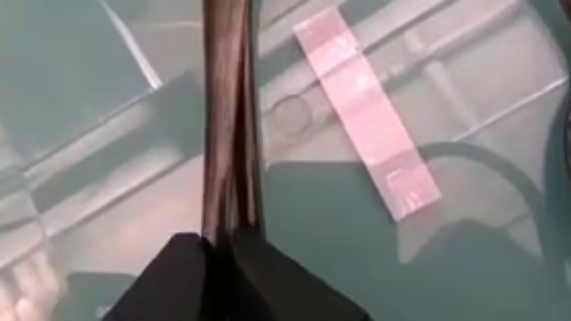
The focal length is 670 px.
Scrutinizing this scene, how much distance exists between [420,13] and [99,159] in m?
0.07

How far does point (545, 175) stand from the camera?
0.13 metres

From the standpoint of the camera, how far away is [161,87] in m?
0.13

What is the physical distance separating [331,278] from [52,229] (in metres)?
0.05

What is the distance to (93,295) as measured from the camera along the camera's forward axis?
12.3cm

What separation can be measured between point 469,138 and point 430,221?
1.6 centimetres

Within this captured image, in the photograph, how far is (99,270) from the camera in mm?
124

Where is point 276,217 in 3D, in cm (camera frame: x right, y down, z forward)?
(-0.2, 1.0, 12.5)

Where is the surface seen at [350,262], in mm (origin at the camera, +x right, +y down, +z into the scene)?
(11, 18, 124)

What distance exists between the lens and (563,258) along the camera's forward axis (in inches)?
4.92

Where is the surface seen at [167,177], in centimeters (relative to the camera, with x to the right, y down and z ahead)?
(-2.3, 0.3, 12.7)

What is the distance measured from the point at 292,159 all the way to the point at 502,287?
41mm

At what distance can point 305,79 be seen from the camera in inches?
5.06

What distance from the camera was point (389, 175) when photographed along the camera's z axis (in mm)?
126

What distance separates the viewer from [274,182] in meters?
0.13

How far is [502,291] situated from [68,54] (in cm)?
9.1

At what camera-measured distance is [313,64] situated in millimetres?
129
